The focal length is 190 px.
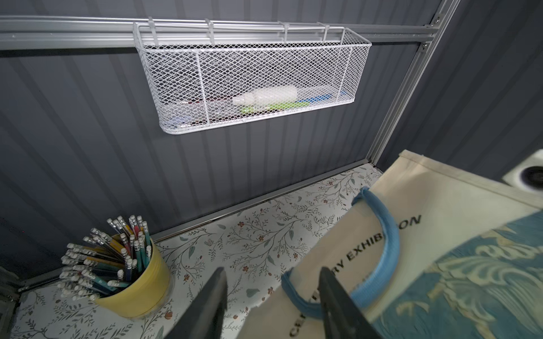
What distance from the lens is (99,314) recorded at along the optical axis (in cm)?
40.6

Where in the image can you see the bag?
(440, 234)

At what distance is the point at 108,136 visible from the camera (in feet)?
1.167

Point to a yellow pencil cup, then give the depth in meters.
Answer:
[137,285], 0.318 meters

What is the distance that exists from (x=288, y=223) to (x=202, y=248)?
0.259 m

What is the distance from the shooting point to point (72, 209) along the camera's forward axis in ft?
1.304

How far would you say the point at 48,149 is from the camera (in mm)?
322

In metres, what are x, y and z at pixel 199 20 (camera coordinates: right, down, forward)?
(-0.118, -0.227, 0.312)

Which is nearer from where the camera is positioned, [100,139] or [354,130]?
[100,139]

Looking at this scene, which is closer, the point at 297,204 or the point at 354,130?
the point at 297,204

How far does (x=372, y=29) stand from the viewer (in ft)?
1.504

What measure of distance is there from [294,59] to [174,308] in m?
0.539

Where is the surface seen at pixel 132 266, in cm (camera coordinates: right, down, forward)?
(-22.7, 15.1, 31.2)

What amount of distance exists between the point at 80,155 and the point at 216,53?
12.33 inches

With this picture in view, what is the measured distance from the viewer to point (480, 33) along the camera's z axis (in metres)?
0.498

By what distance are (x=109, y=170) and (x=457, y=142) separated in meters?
0.940

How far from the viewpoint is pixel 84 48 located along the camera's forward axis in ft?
0.886

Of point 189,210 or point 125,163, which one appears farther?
point 189,210

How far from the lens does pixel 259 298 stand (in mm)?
449
